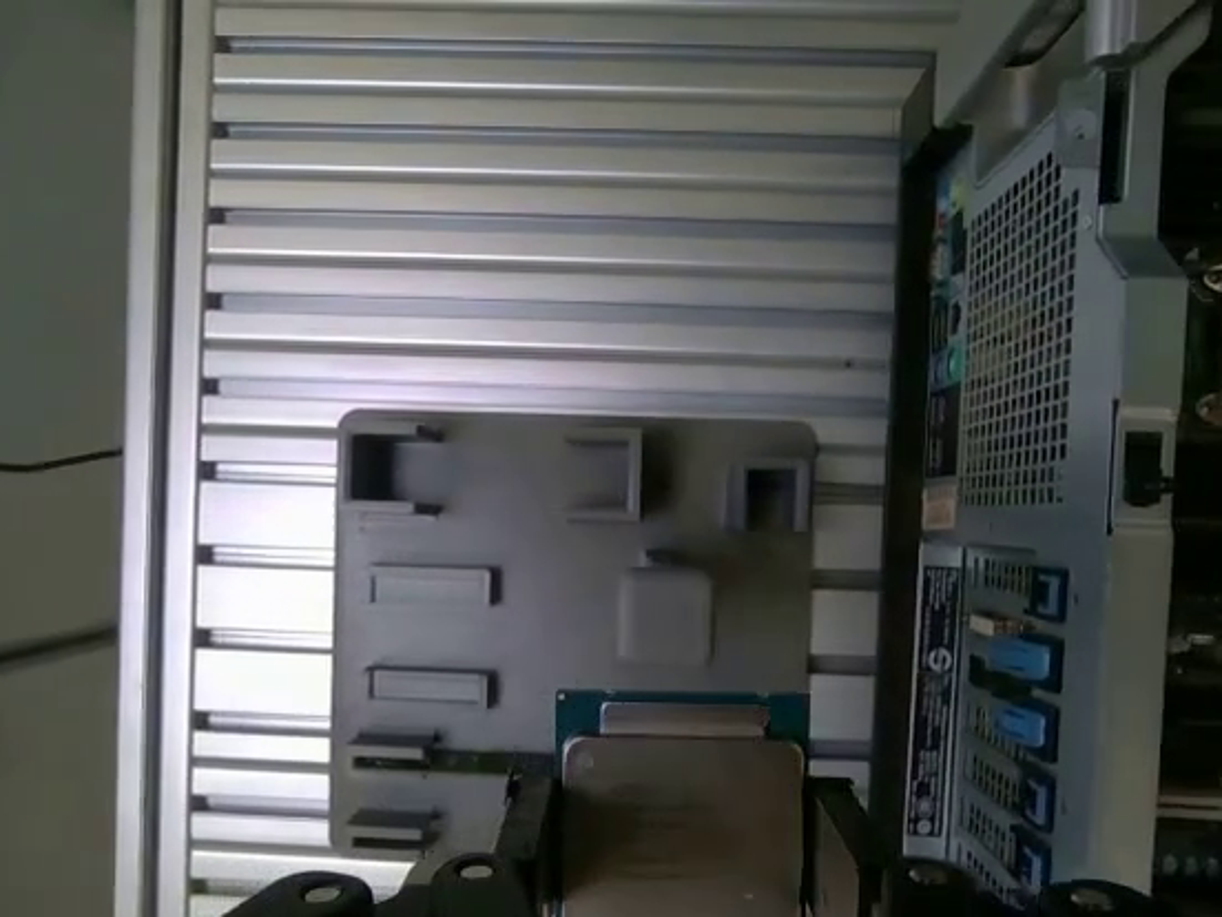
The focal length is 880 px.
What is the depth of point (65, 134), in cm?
125.8
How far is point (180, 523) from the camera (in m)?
0.412
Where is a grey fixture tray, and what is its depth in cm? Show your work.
Position in the image: (570, 510)
Opposite edges: (334, 633), (808, 645)
Size in the image = √((808 - 334)² + (645 - 633)²) = 474 px
Actual size ≈ 21.7 cm
Depth = focal length × actual size / size in the image = 880 × 21.7 / 474 = 40.3 cm
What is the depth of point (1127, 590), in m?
0.228
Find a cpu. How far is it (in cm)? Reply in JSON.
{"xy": [682, 838], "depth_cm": 15.5}
